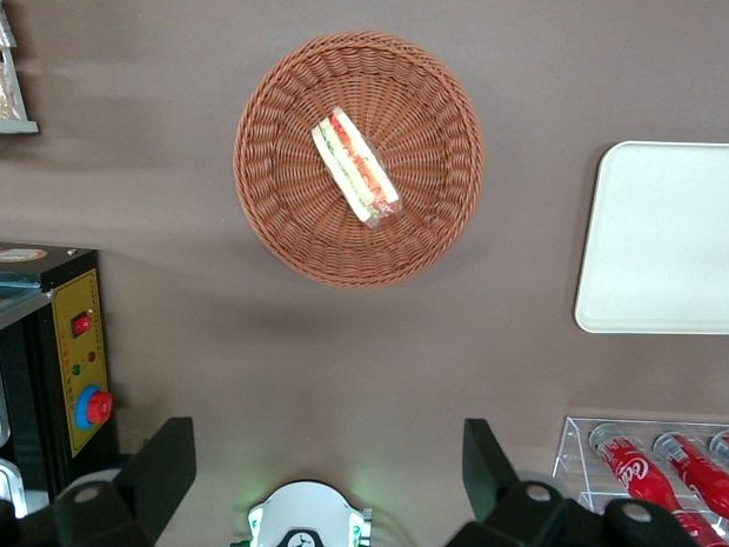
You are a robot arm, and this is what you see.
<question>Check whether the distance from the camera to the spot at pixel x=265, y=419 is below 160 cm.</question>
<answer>yes</answer>
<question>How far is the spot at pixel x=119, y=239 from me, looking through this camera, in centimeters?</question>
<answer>Depth: 61 cm.</answer>
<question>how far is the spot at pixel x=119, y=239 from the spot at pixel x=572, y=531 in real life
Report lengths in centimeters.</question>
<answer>approx 64 cm</answer>
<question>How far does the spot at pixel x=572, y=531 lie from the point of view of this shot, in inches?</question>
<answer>That's 4 in.</answer>
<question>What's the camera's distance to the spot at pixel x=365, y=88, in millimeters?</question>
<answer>Somewhere near 551 mm.</answer>
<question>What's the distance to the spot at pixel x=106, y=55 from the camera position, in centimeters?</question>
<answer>Estimated at 55 cm.</answer>
